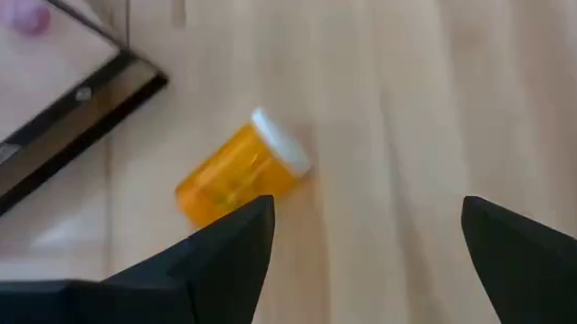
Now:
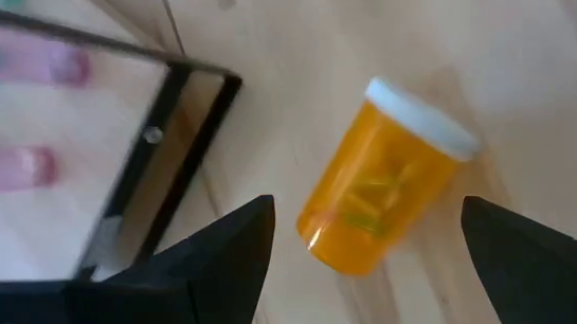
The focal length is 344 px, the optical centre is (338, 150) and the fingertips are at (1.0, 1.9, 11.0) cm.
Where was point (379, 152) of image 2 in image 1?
[246, 155]
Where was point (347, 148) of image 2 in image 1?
[228, 148]
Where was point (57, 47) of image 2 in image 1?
out of view
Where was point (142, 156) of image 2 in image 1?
[64, 107]
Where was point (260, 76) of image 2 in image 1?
[184, 83]
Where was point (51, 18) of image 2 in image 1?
out of view
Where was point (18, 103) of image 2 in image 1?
out of view
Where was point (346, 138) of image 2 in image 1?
[228, 141]
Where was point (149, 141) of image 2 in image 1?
[77, 98]
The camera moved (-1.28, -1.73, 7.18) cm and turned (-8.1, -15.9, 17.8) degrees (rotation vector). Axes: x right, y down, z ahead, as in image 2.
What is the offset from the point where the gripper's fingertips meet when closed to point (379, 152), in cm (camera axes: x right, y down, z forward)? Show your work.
Match in image 1: (246, 155)
Lens distortion: small
Corrected for the turn = (246, 155) rotated by (8.1, 15.9, -17.8) degrees = (340, 120)
Parallax in x = 340 − 379 = -39 px
Pixels from centre = 340 − 338 = 2 px
Depth = (focal length × move right − pixels from centre × move ahead) ÷ parallax = (344 × (-1.28) − 2 × 7.18) ÷ (-39) = (-440.32 − 14.36) ÷ (-39) = -454.68 ÷ (-39) = 11.7 cm
Right of the camera = (x − centre x) × depth ÷ focal length = (379 − 338) × 11.7 ÷ 344 = 1.4 cm
Down from the camera = (y − centre y) × depth ÷ focal length = (152 − 150) × 11.7 ÷ 344 = 0.1 cm
Offset = (right, down, depth) − fingertips = (1.4, 0.1, 11.7) − (1.0, 1.9, 11.0) = (0.4, -1.8, 0.7) cm
Is that point where the fingertips would close? maybe
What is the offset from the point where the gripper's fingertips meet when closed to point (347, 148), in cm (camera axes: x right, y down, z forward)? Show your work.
Match in image 1: (228, 148)
Lens distortion: small
Corrected for the turn = (228, 148) rotated by (8.1, 15.9, -17.8) degrees = (322, 119)
Parallax in y = 119 − 148 = -29 px
Pixels from centre = 119 − 150 = -31 px
Depth = (focal length × move down − pixels from centre × move ahead) ÷ parallax = (344 × (-1.73) − (-31) × 7.18) ÷ (-29) = (-595.12 − (-222.58)) ÷ (-29) = -372.54 ÷ (-29) = 12.8 cm
Right of the camera = (x − centre x) × depth ÷ focal length = (347 − 338) × 12.8 ÷ 344 = 0.3 cm
Down from the camera = (y − centre y) × depth ÷ focal length = (148 − 150) × 12.8 ÷ 344 = -0.1 cm
Offset = (right, down, depth) − fingertips = (0.3, -0.1, 12.8) − (1.0, 1.9, 11.0) = (-0.7, -2.0, 1.8) cm
Is that point where the fingertips would close? no
